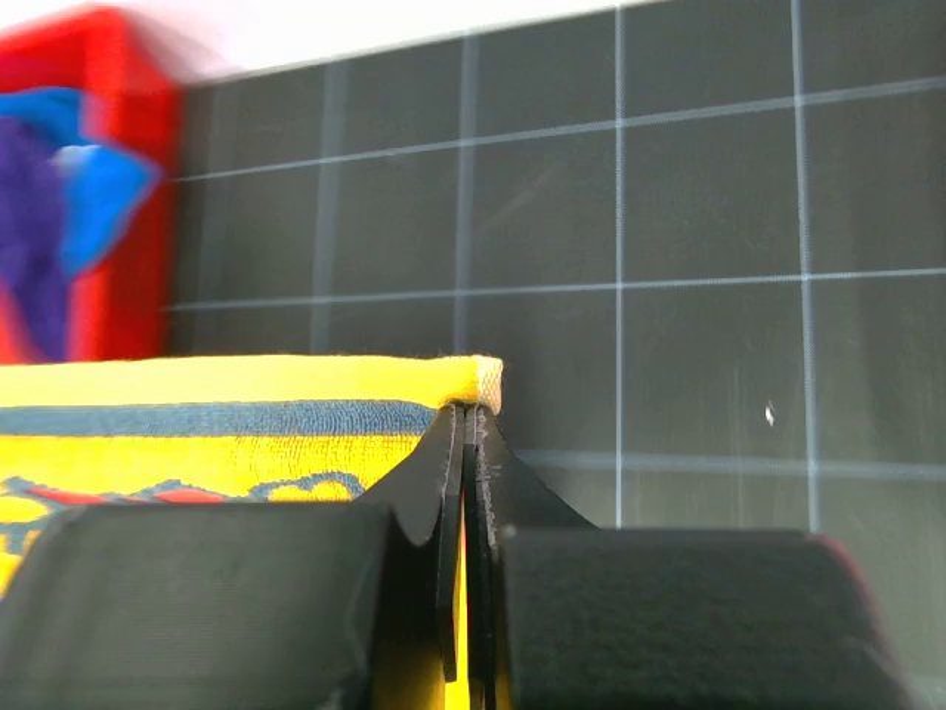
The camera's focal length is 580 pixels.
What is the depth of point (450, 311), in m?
0.392
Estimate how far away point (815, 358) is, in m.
0.323
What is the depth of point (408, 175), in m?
0.414
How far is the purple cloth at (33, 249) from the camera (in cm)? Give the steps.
True span ≈ 16.1 cm
Edges: (33, 132), (33, 343)
Apparent span = 343 − 132 = 211 px
Depth = focal length × true span / apparent span = 580 × 16.1 / 211 = 44.3 cm
